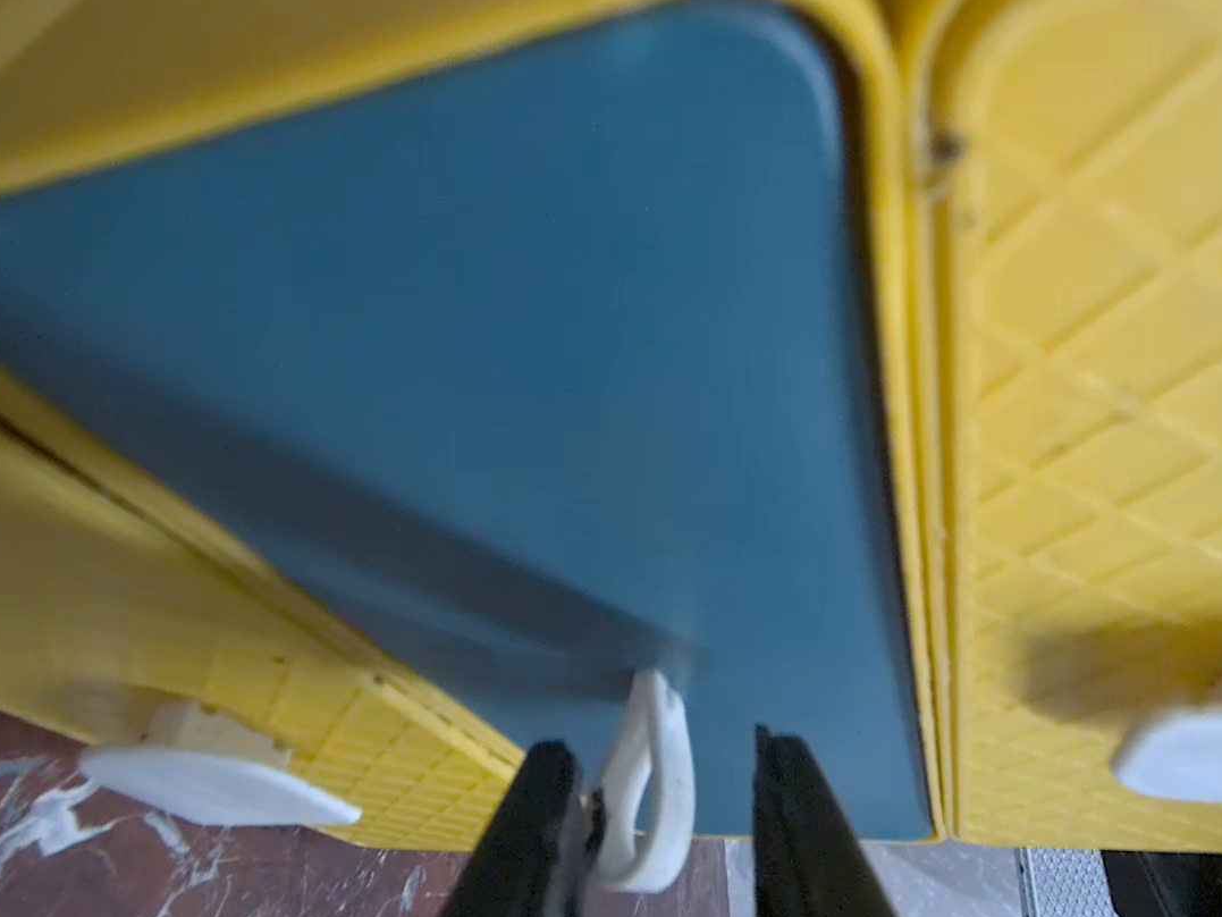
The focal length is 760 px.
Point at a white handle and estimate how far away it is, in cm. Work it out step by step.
Position in the image: (654, 725)
Endpoints: (603, 778), (695, 785)
Span in pixels = √((695 − 603)² + (785 − 778)²) = 92 px
Actual span ≈ 1.1 cm
Depth = focal length × actual span / span in pixels = 760 × 1.1 / 92 = 9.1 cm
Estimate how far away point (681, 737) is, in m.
0.094
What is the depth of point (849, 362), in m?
0.055
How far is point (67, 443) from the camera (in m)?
0.068
